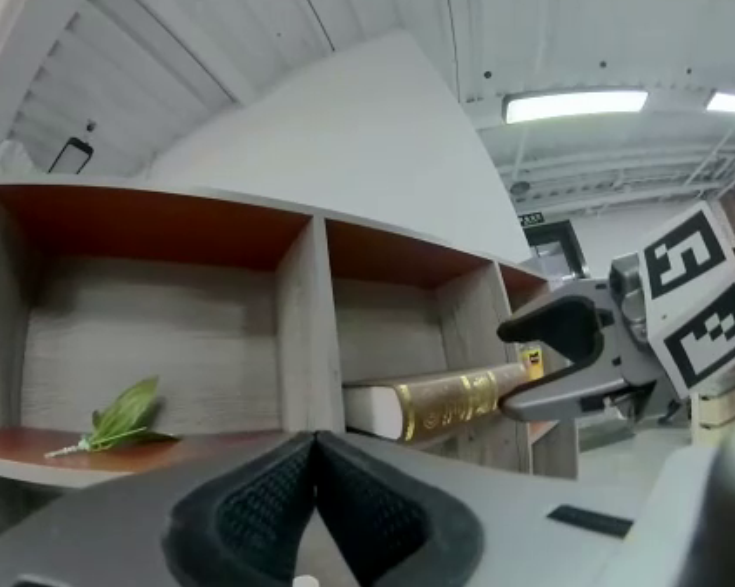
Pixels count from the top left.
the book range from camera - 21.7 cm.
distance camera to the spot at pixel (370, 131) - 95.8 cm.
range the spot at pixel (260, 364) to the spot at pixel (89, 422) - 20.0 cm.
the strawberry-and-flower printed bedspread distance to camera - Not in this picture.
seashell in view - No.
